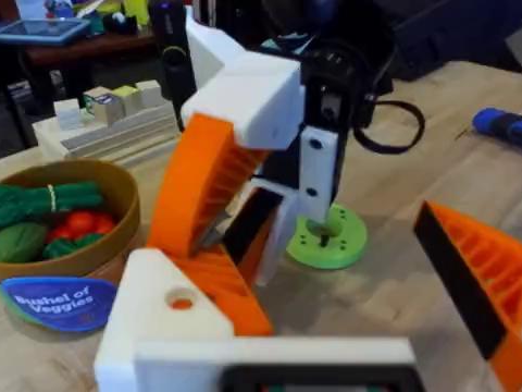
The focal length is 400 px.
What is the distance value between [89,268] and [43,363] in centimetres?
9.6

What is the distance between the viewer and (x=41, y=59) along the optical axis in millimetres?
1264

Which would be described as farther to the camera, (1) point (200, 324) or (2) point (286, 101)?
(2) point (286, 101)

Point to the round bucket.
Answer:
(50, 256)

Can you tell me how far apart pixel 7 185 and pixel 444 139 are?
0.573m

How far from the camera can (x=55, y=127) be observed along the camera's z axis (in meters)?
0.513

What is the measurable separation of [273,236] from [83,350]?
0.195 meters

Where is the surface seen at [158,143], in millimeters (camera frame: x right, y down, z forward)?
(-148, -76, 559)

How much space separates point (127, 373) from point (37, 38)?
1.546m

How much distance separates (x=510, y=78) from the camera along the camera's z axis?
2.686 ft

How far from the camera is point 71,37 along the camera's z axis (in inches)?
53.51

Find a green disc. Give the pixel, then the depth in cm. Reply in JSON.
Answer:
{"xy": [326, 233], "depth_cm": 41.4}

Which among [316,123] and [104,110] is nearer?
[316,123]

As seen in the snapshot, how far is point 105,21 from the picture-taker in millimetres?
1463

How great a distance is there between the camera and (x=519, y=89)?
0.773 metres

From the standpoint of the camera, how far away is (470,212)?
47.2 centimetres

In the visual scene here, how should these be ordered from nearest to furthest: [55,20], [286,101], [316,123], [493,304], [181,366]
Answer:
1. [181,366]
2. [493,304]
3. [286,101]
4. [316,123]
5. [55,20]

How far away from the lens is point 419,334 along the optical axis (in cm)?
34.0

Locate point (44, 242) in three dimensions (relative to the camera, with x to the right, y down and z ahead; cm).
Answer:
(-18.4, 4.0, 32.3)
